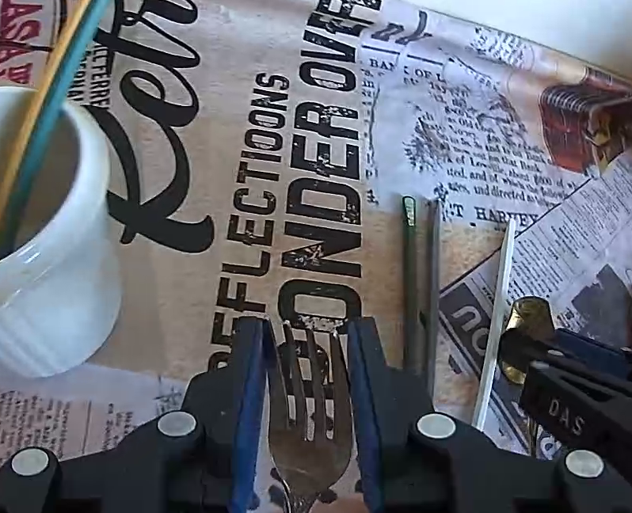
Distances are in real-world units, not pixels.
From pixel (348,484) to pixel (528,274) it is 16 cm.
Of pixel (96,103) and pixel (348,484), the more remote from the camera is pixel (96,103).
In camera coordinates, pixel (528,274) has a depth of 27 cm.
